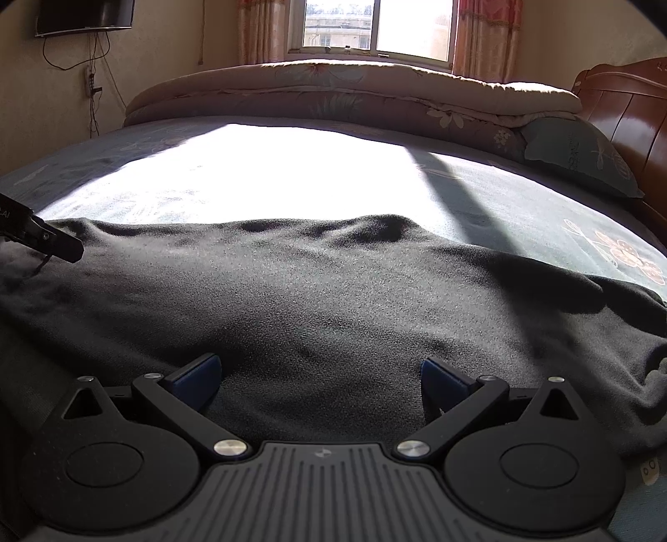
From this vantage point, how far off is point column 512, row 96? -> The depth is 69.5 centimetres.
Estimate the distance between the camera and the folded quilt at pixel column 333, row 92. -> Looks like 86.5 centimetres.
Now determine: point column 488, row 166 or point column 490, row 108, which is farther from the camera? -> Point column 490, row 108.
Given point column 352, row 94 and point column 136, row 241, return the one farther from the camera. -> Point column 352, row 94 is more distant.
How far is point column 365, row 324 from me, looking through this camera? -> Roughly 17.0 centimetres.
